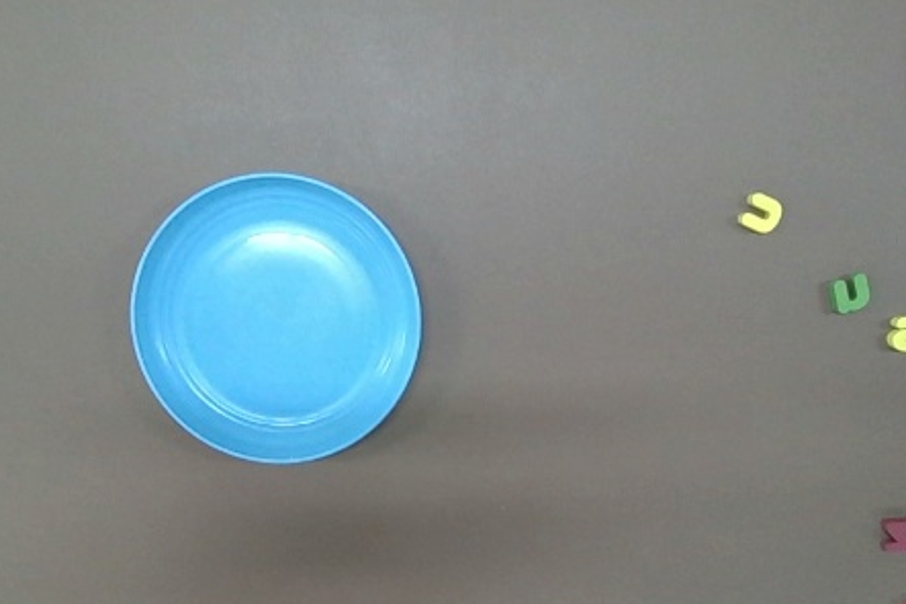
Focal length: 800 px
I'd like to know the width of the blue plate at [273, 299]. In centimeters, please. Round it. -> 20 centimeters
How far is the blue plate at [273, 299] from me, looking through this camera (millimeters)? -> 550 millimeters
